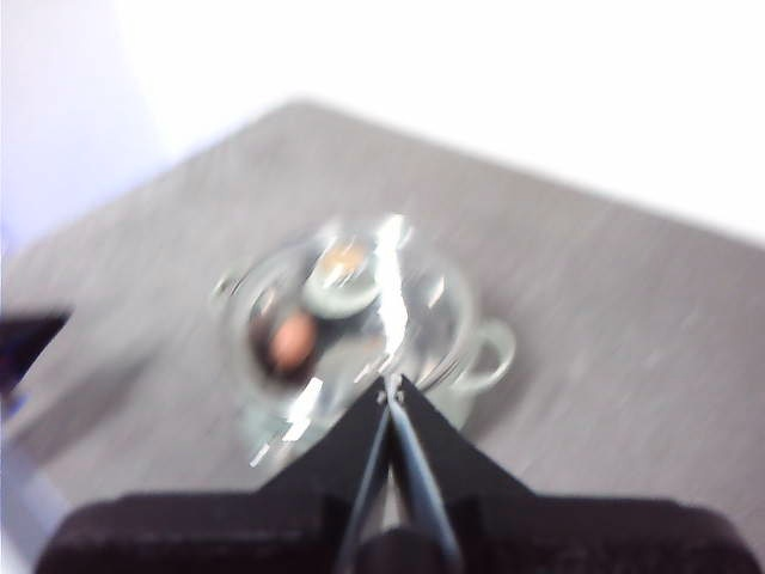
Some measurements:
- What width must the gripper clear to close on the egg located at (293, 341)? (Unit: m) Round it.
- Roughly 0.04 m.
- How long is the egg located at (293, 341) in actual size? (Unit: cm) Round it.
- Roughly 6 cm.
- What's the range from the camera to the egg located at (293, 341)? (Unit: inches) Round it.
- Roughly 21 in.
